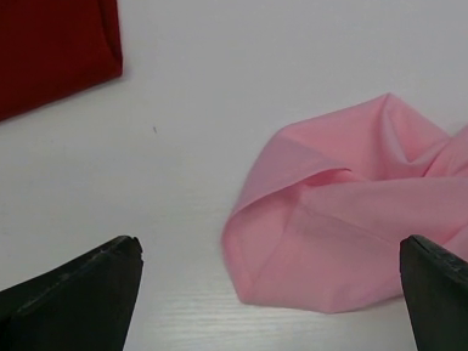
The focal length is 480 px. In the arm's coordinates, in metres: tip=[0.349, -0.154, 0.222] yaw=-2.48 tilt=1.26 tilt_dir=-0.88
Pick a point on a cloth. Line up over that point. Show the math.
Cloth: at (6, 16)
Spot straight below the gripper: (309, 318)
Error right in the picture ~ -0.266 m
Error up in the picture ~ 0.267 m
Picture right, in the arm's axes = (cos(yaw), sin(yaw)) = (cos(-2.48), sin(-2.48)) = (-0.789, -0.614)
Picture up, in the arm's axes = (-sin(yaw), cos(yaw)) = (0.614, -0.789)
Move = error right * picture right + error up * picture up = -0.266 * (-0.789, -0.614) + 0.267 * (0.614, -0.789) = (0.374, -0.047) m
New position = tip + move = (0.349, -0.154) + (0.374, -0.047) = (0.723, -0.201) m
Length of the move = sqrt(0.374**2 + (-0.047)**2) = 0.377 m
Lined up before moving (within 0.02 m)? 0.377 >= 0.02, so no
